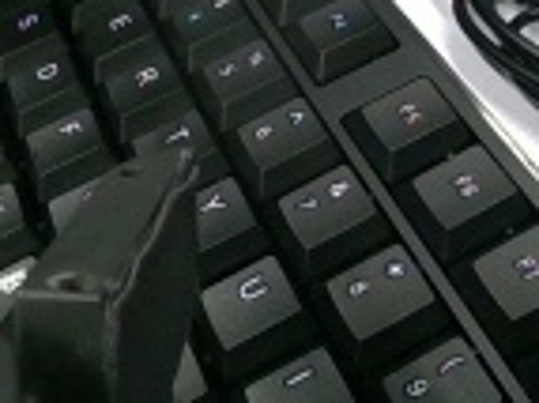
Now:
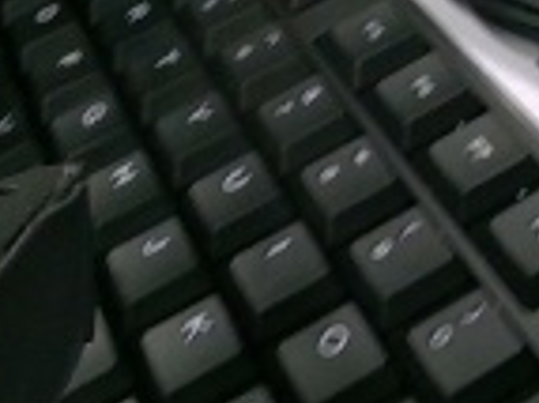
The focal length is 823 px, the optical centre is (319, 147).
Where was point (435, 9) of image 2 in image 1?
[474, 76]
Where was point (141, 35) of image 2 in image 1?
[150, 102]
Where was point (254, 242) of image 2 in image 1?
[272, 364]
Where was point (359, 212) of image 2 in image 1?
[393, 336]
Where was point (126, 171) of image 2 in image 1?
hidden
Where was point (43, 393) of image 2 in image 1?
on the gripper
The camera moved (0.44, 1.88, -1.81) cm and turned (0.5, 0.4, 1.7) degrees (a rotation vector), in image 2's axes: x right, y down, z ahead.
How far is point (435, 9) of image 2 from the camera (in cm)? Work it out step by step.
Match in image 1: (474, 76)
Lens distortion: small
Corrected for the turn = (474, 76) rotated by (-0.5, -0.4, -1.7) degrees = (466, 79)
Disparity in y = 79 - 9 = 70 px
Pixels from centre = 79 - 147 = -68 px
Depth = (focal length * move down - pixels from centre * move ahead) / disparity = (823 * 1.88 - (-68) * (-1.81)) / 70 = (1547.24 - 123.08) / 70 = 1424.16 / 70 = 20.3 cm
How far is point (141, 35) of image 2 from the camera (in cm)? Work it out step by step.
Match in image 1: (150, 102)
Lens distortion: small
Corrected for the turn = (150, 102) rotated by (-0.5, -0.4, -1.7) degrees = (143, 114)
Disparity in y = 114 - 35 = 79 px
Pixels from centre = 114 - 147 = -33 px
Depth = (focal length * move down - pixels from centre * move ahead) / disparity = (823 * 1.88 - (-33) * (-1.81)) / 79 = (1547.24 - 59.73) / 79 = 1487.51 / 79 = 18.8 cm
